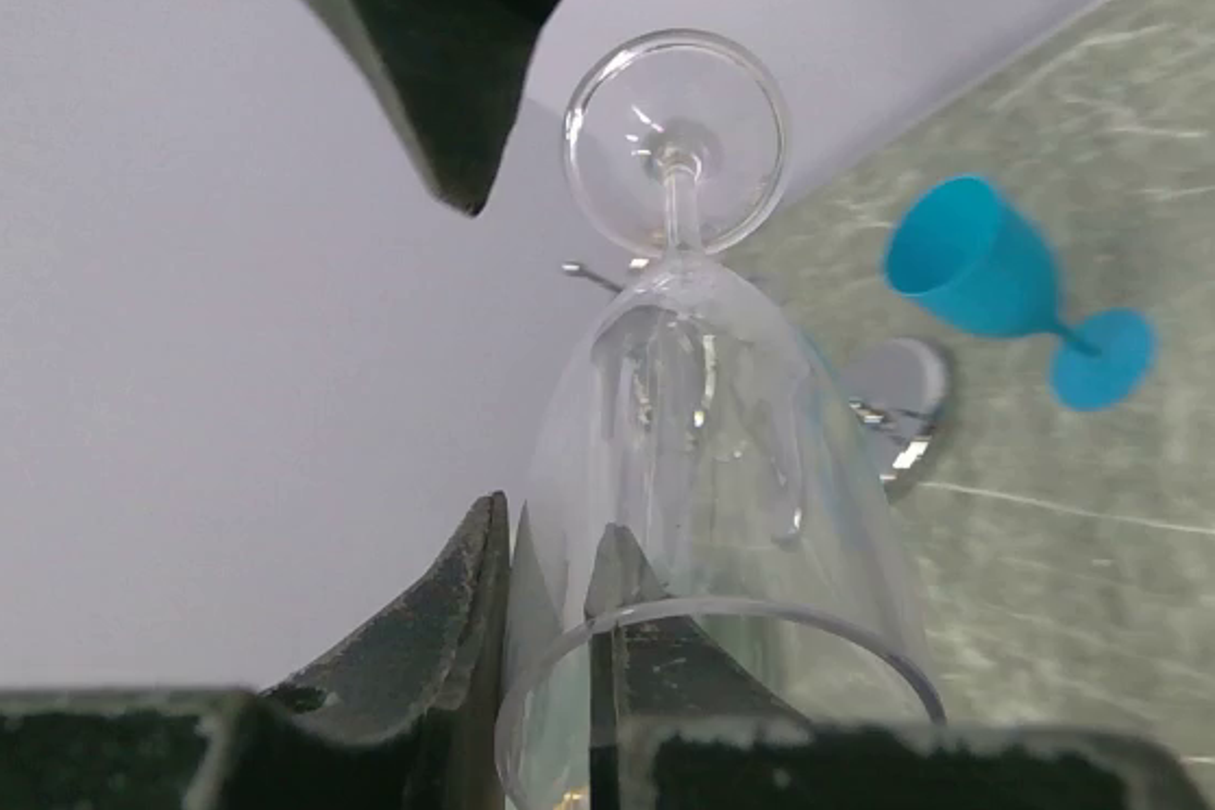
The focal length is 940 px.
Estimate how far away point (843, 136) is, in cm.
101.7
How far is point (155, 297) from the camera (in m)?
0.780
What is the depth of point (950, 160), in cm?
84.9
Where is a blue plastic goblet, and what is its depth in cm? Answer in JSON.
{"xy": [1007, 279], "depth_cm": 53.8}
